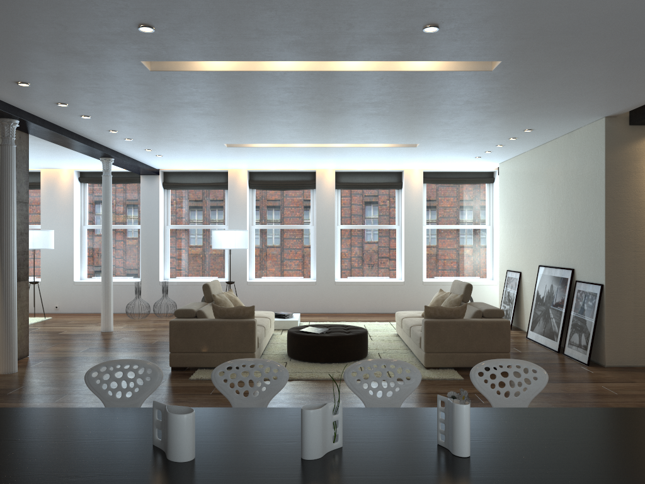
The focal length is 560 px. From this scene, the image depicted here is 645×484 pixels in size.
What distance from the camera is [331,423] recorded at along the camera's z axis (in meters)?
2.05

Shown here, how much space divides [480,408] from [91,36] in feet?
12.0

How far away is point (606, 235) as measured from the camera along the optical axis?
263 inches

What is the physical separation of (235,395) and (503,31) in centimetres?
307

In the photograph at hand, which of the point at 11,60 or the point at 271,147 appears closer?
the point at 11,60

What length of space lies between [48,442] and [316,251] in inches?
378

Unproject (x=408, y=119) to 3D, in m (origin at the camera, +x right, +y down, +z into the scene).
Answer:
(1.05, -1.50, 6.84)

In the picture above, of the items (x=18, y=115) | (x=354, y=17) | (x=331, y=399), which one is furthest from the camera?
(x=18, y=115)

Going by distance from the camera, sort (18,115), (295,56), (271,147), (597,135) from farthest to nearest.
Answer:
(271,147) > (597,135) > (18,115) > (295,56)

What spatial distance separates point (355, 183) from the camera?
39.1 feet

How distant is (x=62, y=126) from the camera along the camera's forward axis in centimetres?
725

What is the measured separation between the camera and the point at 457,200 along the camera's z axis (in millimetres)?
12058

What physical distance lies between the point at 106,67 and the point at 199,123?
2285mm

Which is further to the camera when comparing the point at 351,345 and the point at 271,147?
the point at 271,147

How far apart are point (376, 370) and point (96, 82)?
3.94 m

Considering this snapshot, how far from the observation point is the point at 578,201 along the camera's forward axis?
7.38 m

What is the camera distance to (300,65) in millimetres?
4905

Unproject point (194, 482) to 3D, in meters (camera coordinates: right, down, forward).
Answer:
(-0.41, 0.76, 1.78)

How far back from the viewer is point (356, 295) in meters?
11.7

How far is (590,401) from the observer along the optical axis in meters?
5.25

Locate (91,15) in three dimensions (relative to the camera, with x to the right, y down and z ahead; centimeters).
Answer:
(-153, -150, 370)

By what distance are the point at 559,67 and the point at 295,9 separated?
252cm

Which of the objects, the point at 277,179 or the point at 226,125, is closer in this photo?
the point at 226,125
